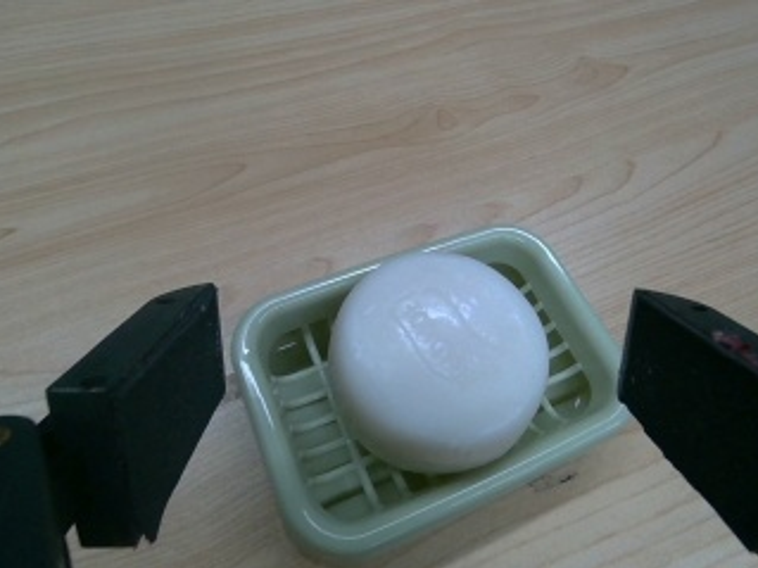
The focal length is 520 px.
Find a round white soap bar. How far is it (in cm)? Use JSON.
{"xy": [438, 350], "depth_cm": 14.7}
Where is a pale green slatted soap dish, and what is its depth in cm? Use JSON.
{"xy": [357, 505], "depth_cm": 15.5}
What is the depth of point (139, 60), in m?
0.26
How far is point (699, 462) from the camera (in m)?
0.08
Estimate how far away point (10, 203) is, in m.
0.22
